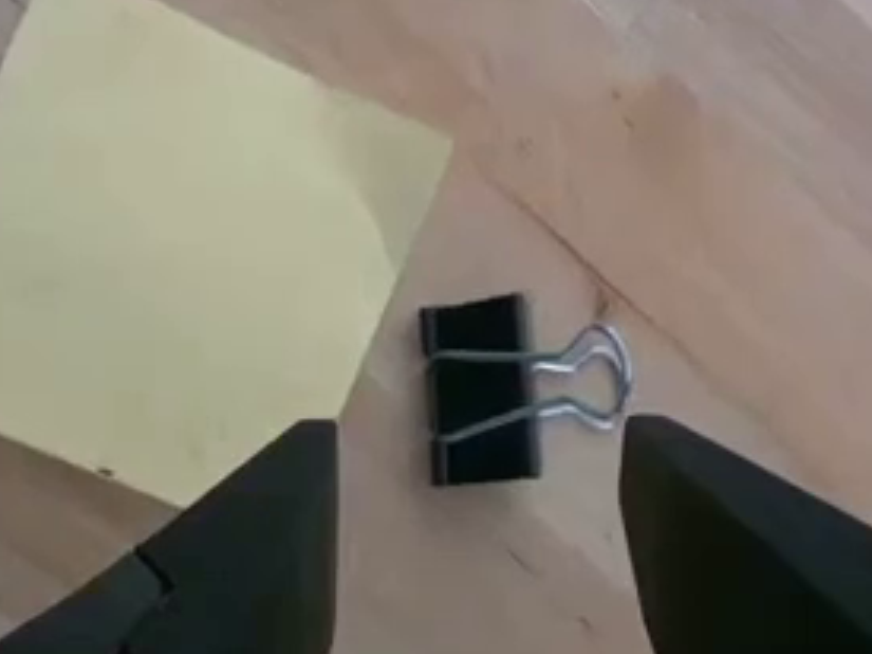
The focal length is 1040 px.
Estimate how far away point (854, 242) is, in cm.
21.7
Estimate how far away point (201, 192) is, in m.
0.176
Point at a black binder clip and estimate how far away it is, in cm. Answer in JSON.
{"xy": [483, 366], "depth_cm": 18.5}
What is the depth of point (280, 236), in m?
0.177
